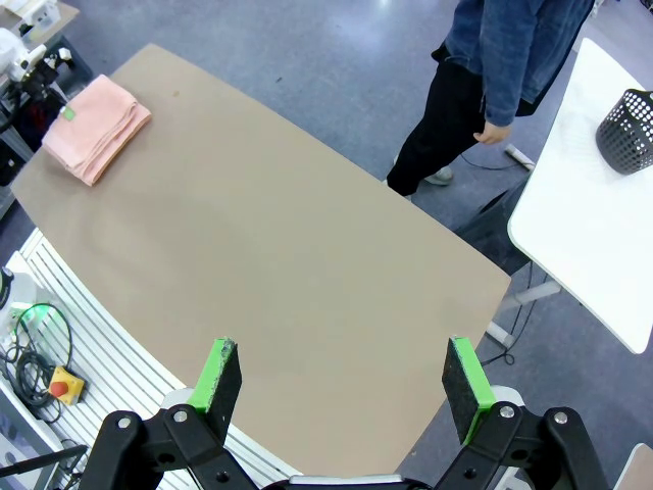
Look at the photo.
Q: What depth would a depth sensor at the camera report for pixel (404, 227) in mm?
A: roughly 793 mm
Q: How far is pixel (46, 193) from where the picture was taken in mm?
A: roughly 751 mm
Q: What's the depth of pixel (568, 106) in this frame in mm?
A: roughly 976 mm
Q: At what distance from the camera does pixel (534, 230) appear in mm?
A: roughly 823 mm
Q: How far away does pixel (522, 243) sit from the point where this was shot in mm?
A: roughly 810 mm
